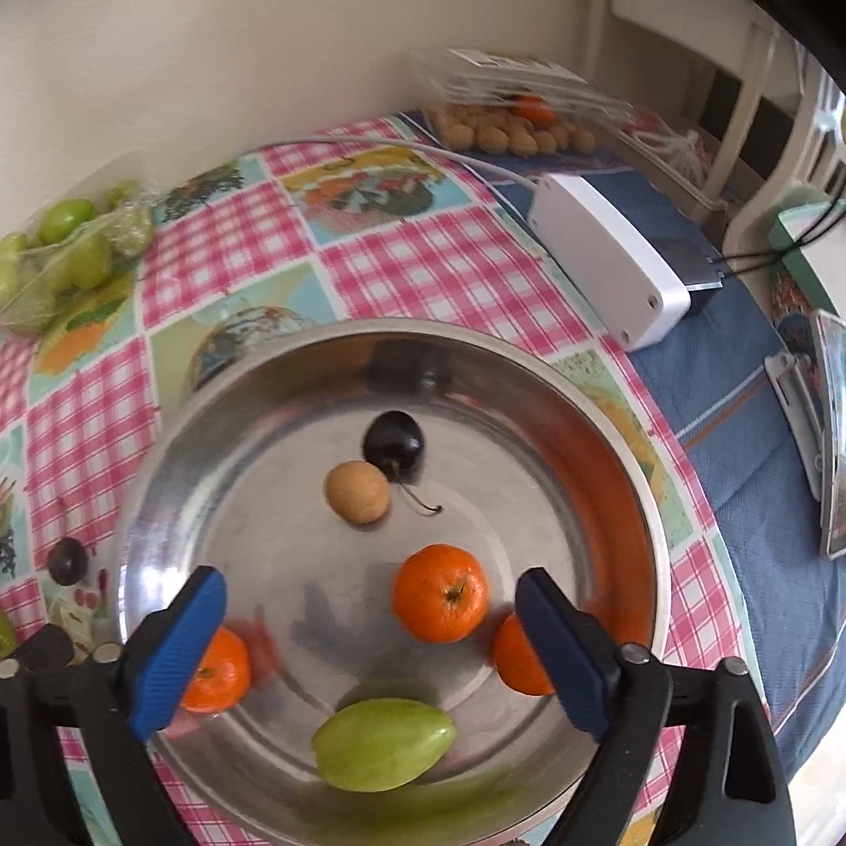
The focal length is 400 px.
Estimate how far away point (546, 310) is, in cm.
20.1
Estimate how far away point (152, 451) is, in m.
0.161
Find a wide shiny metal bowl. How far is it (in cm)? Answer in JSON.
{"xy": [534, 477], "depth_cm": 16.9}
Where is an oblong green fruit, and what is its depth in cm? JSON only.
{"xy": [375, 744], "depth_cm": 11.5}
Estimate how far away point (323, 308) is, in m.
0.215
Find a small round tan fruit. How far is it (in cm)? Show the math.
Pixel: (357, 492)
Opposite edges: (334, 467), (382, 516)
Apparent size = sqrt((382 - 334)^2 + (516 - 467)^2) = 69 px
Actual size ≈ 2.8 cm
Depth = focal length * actual size / apparent size = 400 * 2.8 / 69 = 16.2 cm
